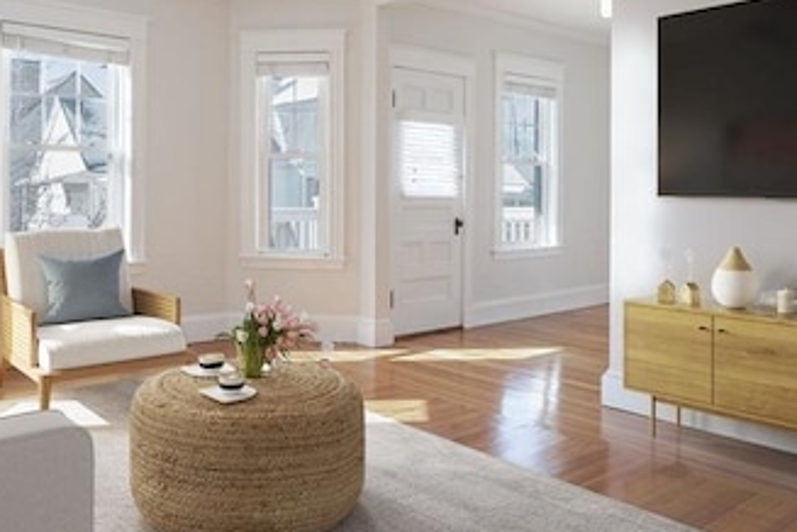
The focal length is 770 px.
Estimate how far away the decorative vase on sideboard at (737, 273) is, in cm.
336.4
